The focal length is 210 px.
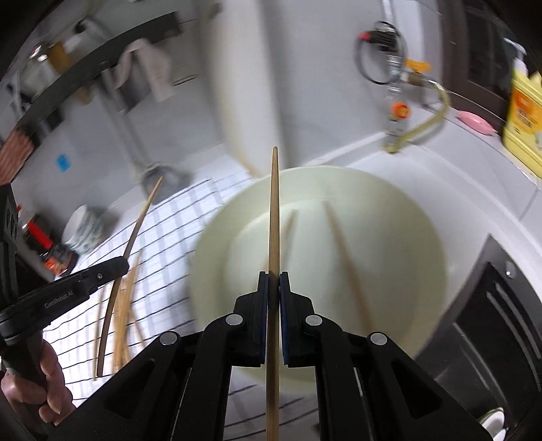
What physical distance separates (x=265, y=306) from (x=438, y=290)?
186 millimetres

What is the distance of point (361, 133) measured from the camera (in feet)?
1.295

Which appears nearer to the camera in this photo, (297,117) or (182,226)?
(297,117)

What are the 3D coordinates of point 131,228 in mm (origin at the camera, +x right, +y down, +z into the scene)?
(-321, -8, 397)

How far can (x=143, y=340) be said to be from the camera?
24.7 cm

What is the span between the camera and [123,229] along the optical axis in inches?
15.66

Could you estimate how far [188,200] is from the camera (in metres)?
0.416

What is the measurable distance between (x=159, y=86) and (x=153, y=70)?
42mm

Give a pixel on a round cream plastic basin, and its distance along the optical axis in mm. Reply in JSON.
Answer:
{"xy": [390, 271], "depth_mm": 230}

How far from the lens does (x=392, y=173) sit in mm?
384

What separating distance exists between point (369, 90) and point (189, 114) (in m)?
0.418

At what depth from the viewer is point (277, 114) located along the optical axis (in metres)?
0.265

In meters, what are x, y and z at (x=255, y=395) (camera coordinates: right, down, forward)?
(-0.019, 0.188, 0.185)

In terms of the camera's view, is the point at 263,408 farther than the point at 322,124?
No

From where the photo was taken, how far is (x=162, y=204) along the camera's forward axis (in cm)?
41.4

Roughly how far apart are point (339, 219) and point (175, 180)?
0.370m

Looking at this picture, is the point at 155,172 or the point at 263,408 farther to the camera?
the point at 155,172

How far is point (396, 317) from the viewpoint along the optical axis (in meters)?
0.192
